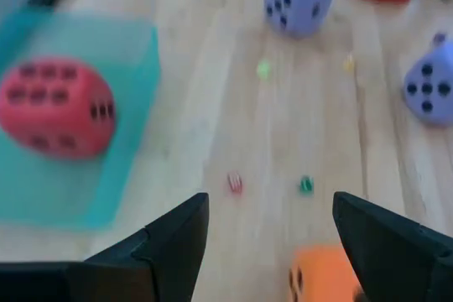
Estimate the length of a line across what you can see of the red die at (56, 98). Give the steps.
Physical span ~ 10.0 cm
Endpoints: (51, 155), (61, 58)
Apparent span = sqrt((61 - 51)**2 + (155 - 58)**2) = 98 px
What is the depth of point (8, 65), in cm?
36.4
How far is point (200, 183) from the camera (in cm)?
30.6
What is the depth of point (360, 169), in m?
0.329
